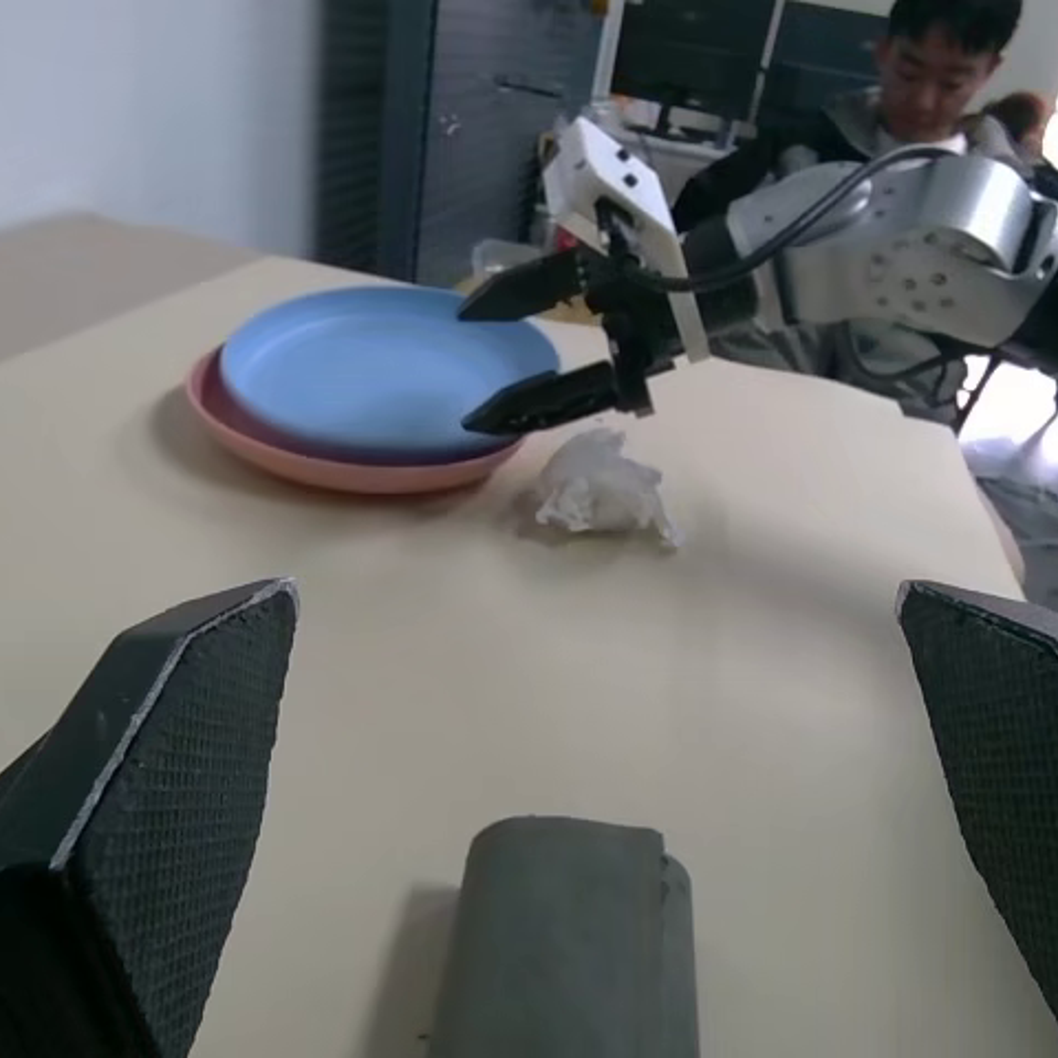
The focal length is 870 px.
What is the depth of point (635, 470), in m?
0.433
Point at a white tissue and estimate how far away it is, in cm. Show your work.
Pixel: (594, 490)
Edges: (542, 474), (657, 489)
Size in pixels = √((657 - 542)² + (489 - 474)²) = 116 px
Actual size ≈ 5.9 cm
Depth = focal length × actual size / size in pixels = 870 × 5.9 / 116 = 44.2 cm
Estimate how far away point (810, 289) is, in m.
0.374
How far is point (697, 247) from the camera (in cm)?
38.2
